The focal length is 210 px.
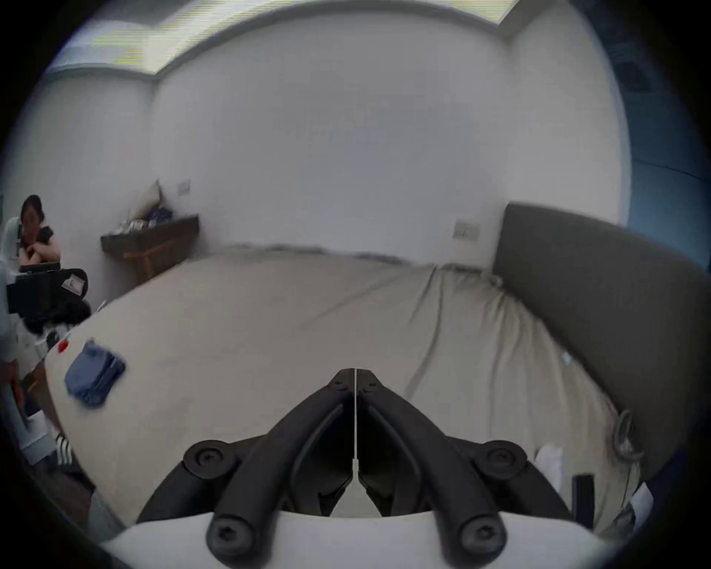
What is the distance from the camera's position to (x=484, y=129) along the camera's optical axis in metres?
0.91

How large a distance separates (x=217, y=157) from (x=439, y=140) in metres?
1.55

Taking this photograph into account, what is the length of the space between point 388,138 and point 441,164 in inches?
14.00

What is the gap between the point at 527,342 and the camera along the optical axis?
1.909 ft

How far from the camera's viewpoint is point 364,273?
3.545 feet

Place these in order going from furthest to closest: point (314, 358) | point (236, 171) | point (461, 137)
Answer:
point (236, 171), point (461, 137), point (314, 358)

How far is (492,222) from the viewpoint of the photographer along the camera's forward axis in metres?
1.15

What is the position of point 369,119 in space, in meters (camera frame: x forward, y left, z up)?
(1.005, -0.084, 0.984)

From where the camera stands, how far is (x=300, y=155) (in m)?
1.14

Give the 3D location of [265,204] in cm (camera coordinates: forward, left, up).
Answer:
(129.6, 61.4, 55.1)

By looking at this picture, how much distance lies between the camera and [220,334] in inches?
21.06

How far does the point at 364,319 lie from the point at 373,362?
19.8 centimetres

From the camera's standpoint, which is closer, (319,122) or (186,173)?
(319,122)

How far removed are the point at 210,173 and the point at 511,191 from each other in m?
2.15

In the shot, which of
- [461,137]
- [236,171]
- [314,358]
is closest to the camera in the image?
[314,358]

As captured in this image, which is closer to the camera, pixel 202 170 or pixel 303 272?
pixel 303 272

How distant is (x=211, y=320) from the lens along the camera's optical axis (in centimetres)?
58.8

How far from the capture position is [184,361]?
0.41m

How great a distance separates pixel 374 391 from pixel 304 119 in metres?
1.48

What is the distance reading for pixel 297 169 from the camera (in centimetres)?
118.0

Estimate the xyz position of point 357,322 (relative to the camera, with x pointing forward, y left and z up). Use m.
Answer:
(0.672, -0.008, -0.122)

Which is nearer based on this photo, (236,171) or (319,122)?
(319,122)

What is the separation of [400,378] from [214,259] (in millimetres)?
1230
